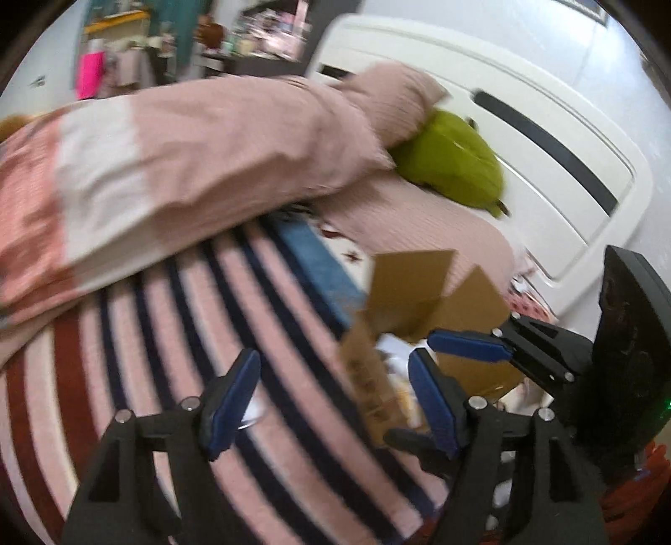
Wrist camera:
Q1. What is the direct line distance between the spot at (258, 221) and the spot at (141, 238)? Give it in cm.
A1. Looks like 24.7 centimeters.

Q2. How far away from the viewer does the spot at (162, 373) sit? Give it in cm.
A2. Around 26.5 centimeters.

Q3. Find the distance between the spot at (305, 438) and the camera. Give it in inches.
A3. I'd say 10.7 inches.

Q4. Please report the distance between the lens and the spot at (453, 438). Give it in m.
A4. The camera is 0.067 meters from the spot at (453, 438).

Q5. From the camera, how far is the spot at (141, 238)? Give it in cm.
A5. About 29.9 centimeters from the camera.

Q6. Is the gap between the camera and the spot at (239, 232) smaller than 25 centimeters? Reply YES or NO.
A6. NO

